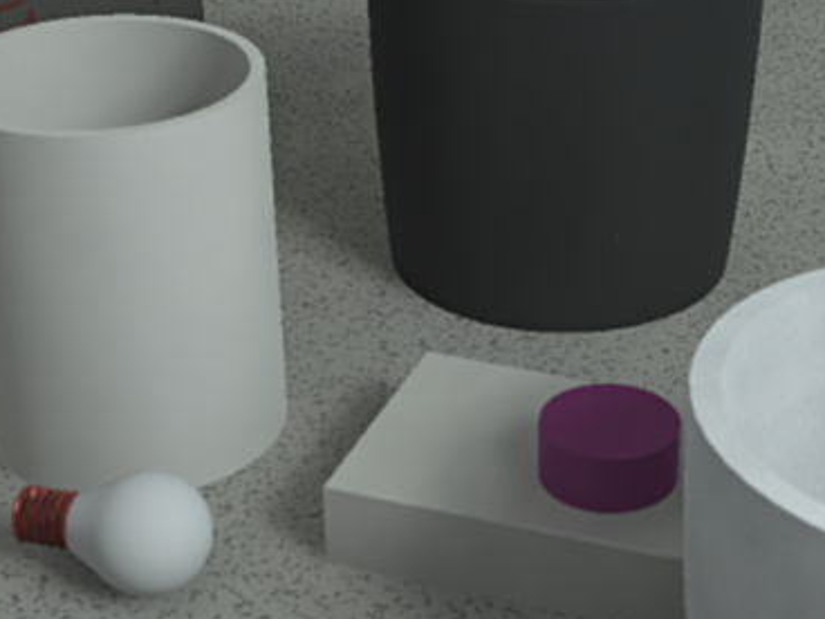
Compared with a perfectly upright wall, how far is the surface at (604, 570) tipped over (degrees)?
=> 0
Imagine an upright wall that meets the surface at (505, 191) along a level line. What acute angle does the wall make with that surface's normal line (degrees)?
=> 87
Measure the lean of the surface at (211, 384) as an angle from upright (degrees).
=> 0
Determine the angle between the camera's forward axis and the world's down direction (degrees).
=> 61
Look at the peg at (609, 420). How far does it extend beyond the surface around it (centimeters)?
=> 1.3
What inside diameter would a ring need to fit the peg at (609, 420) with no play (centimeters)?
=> 2.8
